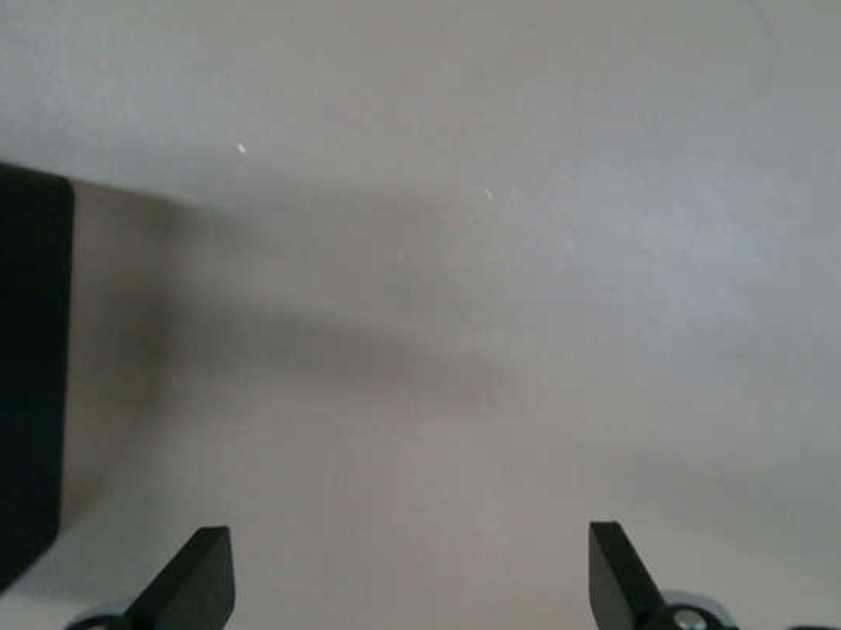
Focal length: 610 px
| the black box seen at 2,375 forward offset from fingertips along the gripper's axis (inches) | 5 |
| the black box seen at 2,375 left/right of gripper | left |
